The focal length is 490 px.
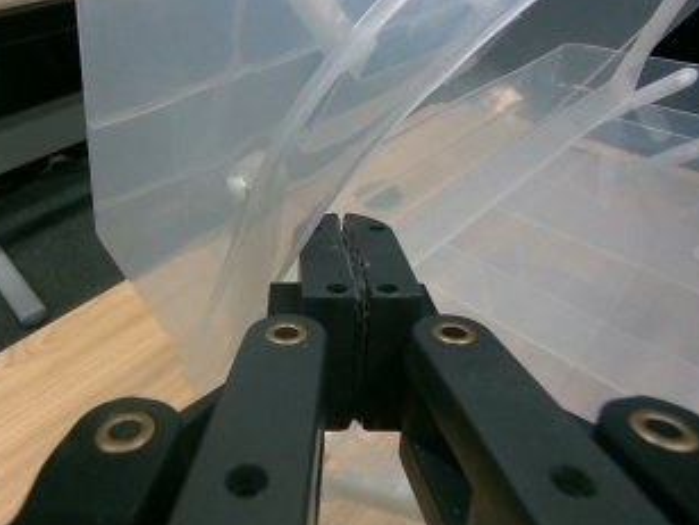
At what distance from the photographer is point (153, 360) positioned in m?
0.343

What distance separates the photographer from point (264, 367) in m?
0.067

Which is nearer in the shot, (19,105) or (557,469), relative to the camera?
(557,469)

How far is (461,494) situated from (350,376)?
2.6 centimetres

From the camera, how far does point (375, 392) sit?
0.287 ft

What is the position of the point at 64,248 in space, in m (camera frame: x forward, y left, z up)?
(1.469, 0.894, 0.043)

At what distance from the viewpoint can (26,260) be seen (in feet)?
4.679

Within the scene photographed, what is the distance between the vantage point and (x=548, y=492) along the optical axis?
0.050 meters

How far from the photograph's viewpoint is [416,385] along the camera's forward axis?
7.6cm

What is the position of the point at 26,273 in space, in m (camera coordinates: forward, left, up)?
(1.379, 0.961, -0.034)

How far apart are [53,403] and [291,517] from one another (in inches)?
13.26

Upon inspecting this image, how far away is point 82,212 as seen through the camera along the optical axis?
1.625 metres

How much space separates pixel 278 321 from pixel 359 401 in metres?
0.023

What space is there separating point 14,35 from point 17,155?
685 mm

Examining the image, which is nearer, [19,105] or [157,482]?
[157,482]

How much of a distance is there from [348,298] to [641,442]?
0.044m

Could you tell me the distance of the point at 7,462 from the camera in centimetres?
28.0

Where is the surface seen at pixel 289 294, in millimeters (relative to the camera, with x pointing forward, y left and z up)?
(91, 11, -6)

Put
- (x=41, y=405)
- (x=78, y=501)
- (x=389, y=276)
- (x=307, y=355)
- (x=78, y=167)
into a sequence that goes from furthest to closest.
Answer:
(x=78, y=167), (x=41, y=405), (x=389, y=276), (x=307, y=355), (x=78, y=501)

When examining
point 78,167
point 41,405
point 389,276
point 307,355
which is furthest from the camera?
point 78,167

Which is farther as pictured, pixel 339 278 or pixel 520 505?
pixel 339 278

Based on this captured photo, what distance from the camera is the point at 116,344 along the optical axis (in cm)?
35.3

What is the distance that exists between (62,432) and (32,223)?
1.568m
